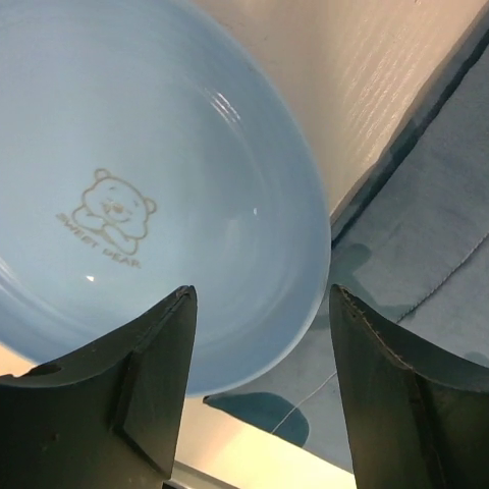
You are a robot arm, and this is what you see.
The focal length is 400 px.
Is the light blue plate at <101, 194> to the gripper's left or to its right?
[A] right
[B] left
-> B
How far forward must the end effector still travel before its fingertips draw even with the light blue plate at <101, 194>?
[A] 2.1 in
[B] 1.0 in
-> A
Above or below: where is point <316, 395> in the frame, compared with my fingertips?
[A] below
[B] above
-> A
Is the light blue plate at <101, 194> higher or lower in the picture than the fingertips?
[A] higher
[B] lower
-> A
